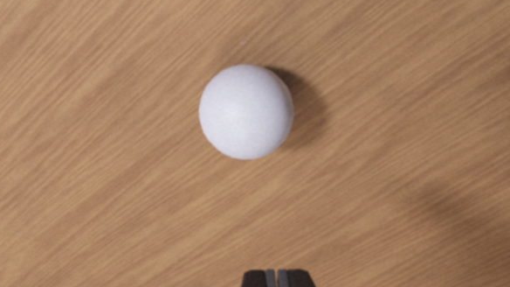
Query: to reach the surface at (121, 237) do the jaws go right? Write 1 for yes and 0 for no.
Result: 0
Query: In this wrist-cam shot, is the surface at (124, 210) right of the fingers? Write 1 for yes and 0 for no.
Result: 0
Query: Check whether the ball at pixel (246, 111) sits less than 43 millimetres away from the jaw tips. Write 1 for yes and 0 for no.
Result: 0
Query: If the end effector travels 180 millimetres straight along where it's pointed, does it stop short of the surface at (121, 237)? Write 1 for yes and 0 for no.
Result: 0
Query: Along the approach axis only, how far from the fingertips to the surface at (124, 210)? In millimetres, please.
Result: 102
